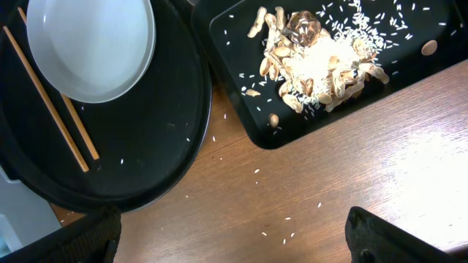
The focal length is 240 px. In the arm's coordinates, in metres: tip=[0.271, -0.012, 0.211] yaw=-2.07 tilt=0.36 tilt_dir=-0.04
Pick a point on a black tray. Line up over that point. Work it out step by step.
Black tray: pixel (236, 58)
Going straight down, the gripper lands at: (259, 144)
Gap right in the image ~ -0.032 m
Gap up in the image ~ 0.103 m
Image right, in the arm's axes = (cos(yaw), sin(yaw)) = (cos(-2.07), sin(-2.07)) = (-0.479, -0.878)
Image up, in the arm's axes = (-sin(yaw), cos(yaw)) = (0.878, -0.479)
Move = gap right * image right + gap up * image up = -0.032 * (-0.479, -0.878) + 0.103 * (0.878, -0.479) = (0.106, -0.021) m
Target = tip + move = (0.271, -0.012) + (0.106, -0.021) = (0.377, -0.033) m
Distance to move = sqrt(0.106**2 + (-0.021)**2) = 0.108 m
Lined up before moving (within 0.02 m)? 0.108 >= 0.02, so no
